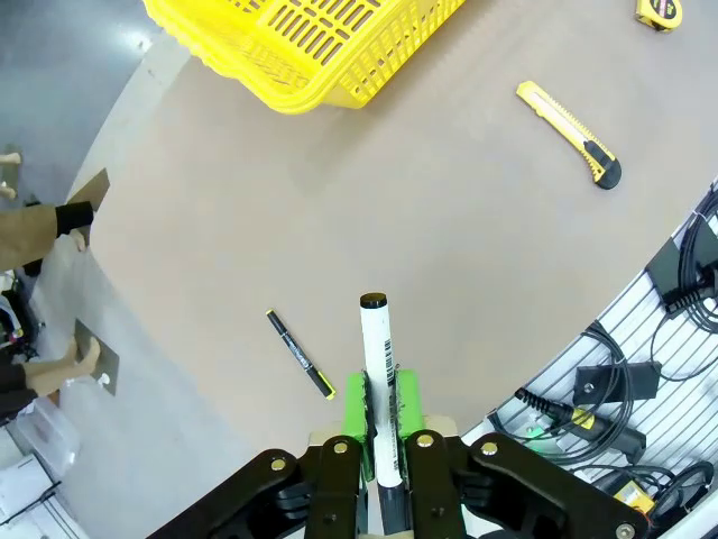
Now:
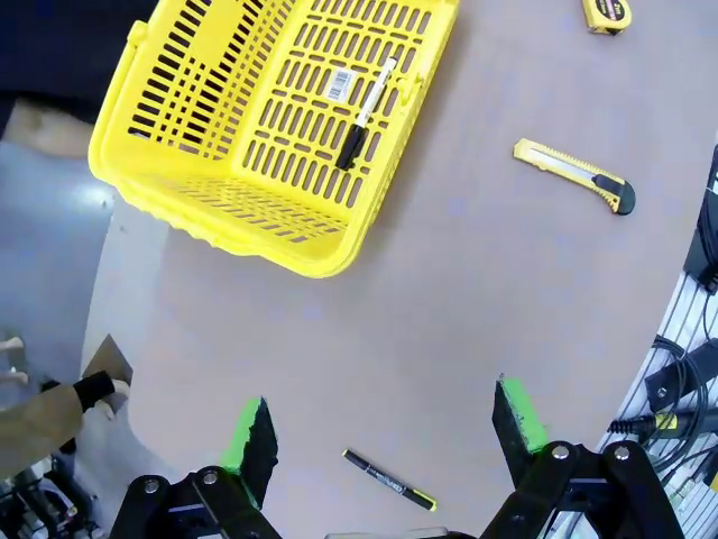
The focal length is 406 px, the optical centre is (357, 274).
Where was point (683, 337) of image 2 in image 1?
[628, 346]
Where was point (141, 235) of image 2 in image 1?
[166, 83]
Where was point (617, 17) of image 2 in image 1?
[666, 16]
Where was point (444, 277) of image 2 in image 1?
[412, 178]
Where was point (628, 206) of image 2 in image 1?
[611, 182]
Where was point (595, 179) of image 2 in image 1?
[586, 143]
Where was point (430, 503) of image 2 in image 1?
[329, 391]
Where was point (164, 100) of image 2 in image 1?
out of view
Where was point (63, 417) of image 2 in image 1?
[36, 236]
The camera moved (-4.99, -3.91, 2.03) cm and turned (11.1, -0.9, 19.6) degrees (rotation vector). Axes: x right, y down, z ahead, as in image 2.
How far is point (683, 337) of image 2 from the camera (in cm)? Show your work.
Match in image 1: (628, 346)
Lens distortion: too large to triangulate
Estimated depth ≈ 47.3 cm
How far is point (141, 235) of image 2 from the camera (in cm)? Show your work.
Match in image 1: (166, 83)
Lens distortion: too large to triangulate
Estimated depth ≈ 156.0 cm
